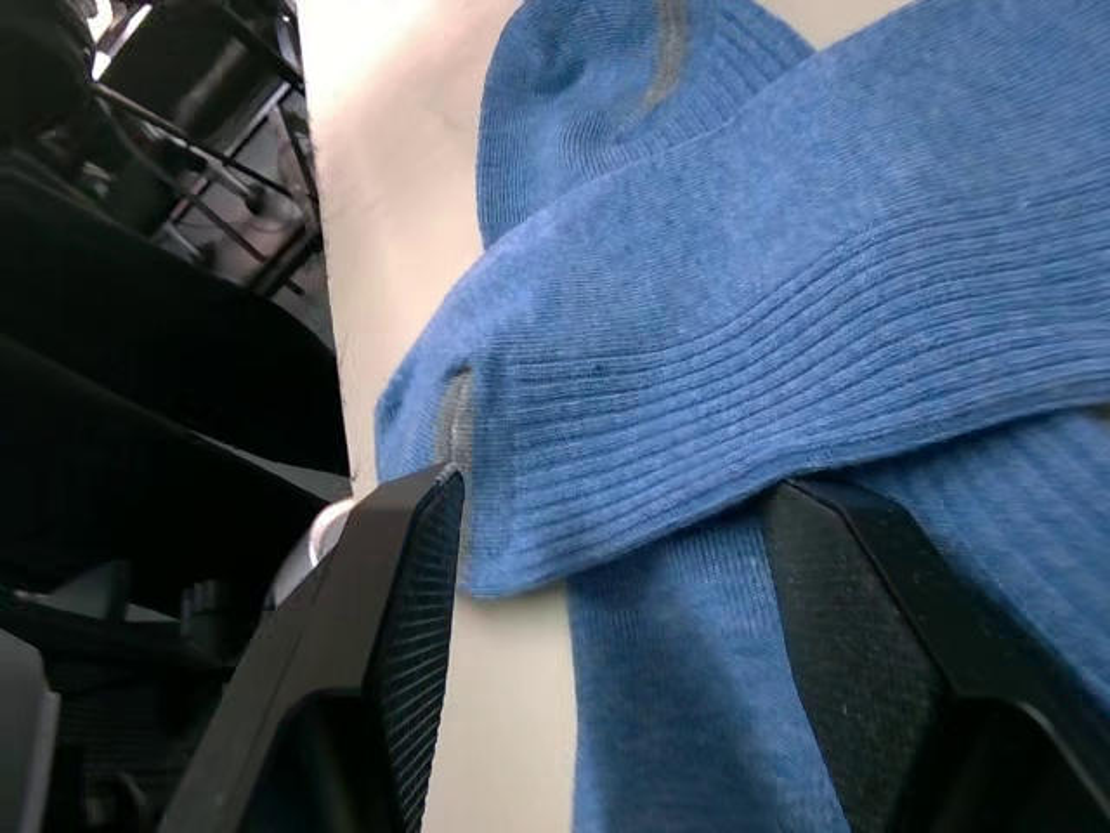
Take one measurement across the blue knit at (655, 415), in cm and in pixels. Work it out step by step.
Real span ≈ 11.4 cm
Endpoints: (378, 415), (1086, 415)
Span in the image = 1086 − 378 = 708 px
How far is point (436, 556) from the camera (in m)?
0.078
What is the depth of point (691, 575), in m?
0.101
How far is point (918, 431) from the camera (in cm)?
8.5
